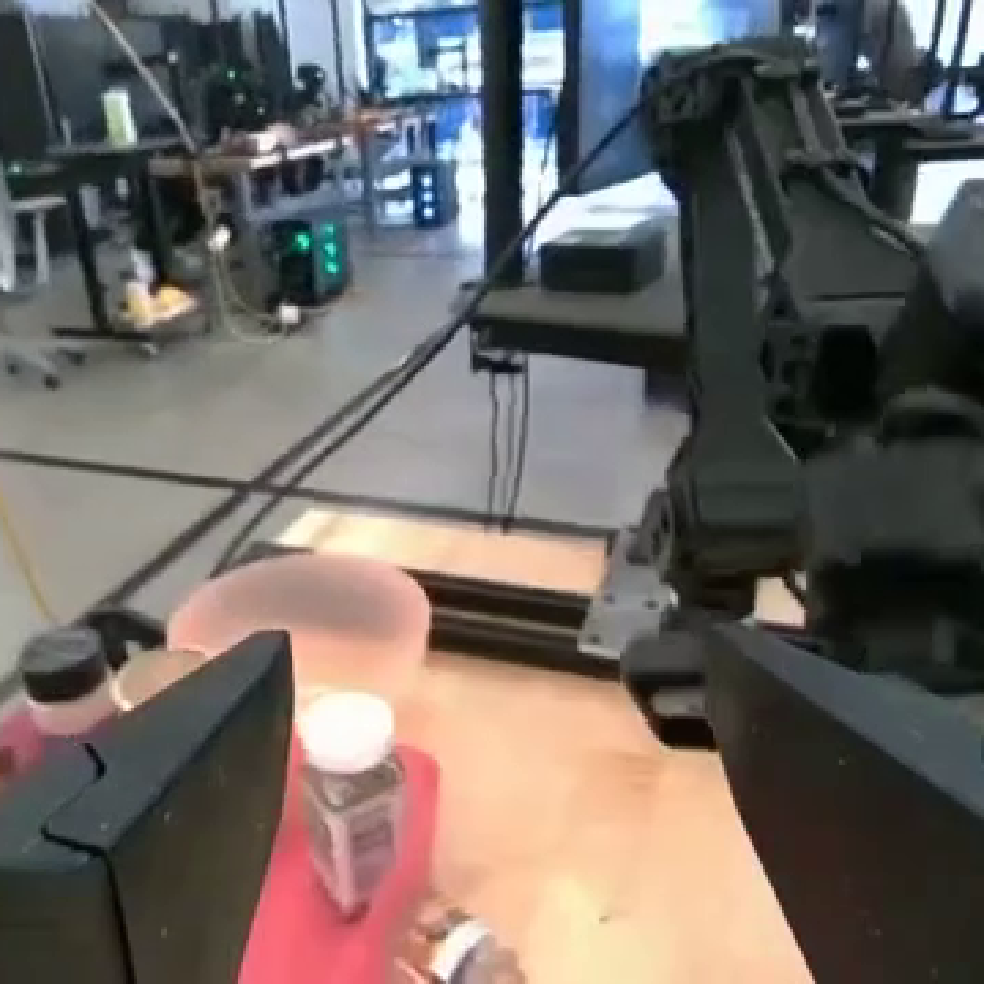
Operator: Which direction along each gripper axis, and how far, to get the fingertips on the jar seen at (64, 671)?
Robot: left: 7.6 inches, down: 7.4 inches and forward: 12.3 inches
